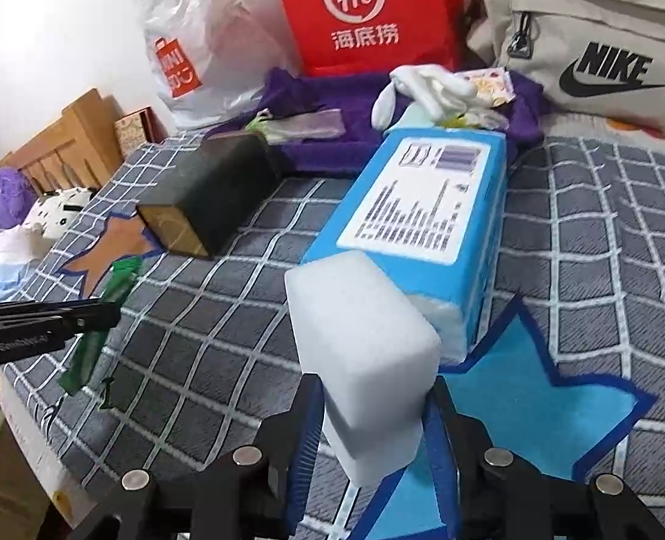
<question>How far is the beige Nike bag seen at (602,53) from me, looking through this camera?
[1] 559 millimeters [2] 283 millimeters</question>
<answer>2</answer>
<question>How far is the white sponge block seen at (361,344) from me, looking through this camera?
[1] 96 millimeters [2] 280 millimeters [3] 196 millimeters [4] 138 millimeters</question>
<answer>1</answer>
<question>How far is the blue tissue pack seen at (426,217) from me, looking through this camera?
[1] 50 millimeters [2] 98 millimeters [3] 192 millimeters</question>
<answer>3</answer>
